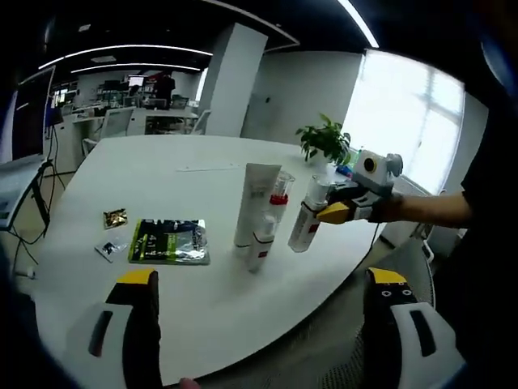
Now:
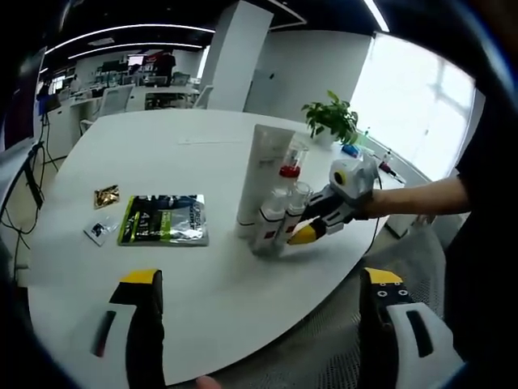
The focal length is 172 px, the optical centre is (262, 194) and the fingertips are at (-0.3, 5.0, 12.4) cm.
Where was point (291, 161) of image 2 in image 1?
[280, 190]
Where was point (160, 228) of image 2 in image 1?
[166, 249]
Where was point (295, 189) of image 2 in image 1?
[283, 215]
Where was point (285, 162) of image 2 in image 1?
[274, 191]
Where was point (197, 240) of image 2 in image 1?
[199, 259]
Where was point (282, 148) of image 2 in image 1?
[270, 181]
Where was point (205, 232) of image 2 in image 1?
[207, 252]
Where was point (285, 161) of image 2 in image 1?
[274, 191]
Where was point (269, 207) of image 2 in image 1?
[261, 231]
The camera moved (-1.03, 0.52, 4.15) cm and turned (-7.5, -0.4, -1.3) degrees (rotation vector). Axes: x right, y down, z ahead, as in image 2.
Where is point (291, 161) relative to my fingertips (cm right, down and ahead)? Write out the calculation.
In image 1: (280, 190)
Lens distortion: small
Corrected for the turn = (280, 190) rotated by (7.5, 0.4, 1.3) degrees = (282, 168)
Parallax in x = 282 − 291 = -9 px, too small to triangulate
Estimated depth ≈ 24.5 cm
Right of the camera ≈ 4.3 cm
Down from the camera ≈ -4.8 cm
Offset = (right, down, depth) − fingertips = (4.3, -4.8, 24.5) − (-0.3, 5.0, 12.4) = (4.6, -9.8, 12.1) cm
Is that point where the fingertips would close? no
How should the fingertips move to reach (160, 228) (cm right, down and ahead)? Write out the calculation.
In image 1: (166, 249)
Lens distortion: too large to triangulate
Estimated depth ≈ 24.6 cm
Right of the camera ≈ -17.0 cm
Down from the camera ≈ 5.7 cm
Offset = (right, down, depth) − fingertips = (-17.0, 5.7, 24.6) − (-0.3, 5.0, 12.4) = (-16.7, 0.7, 12.2) cm
Is that point where the fingertips would close? no
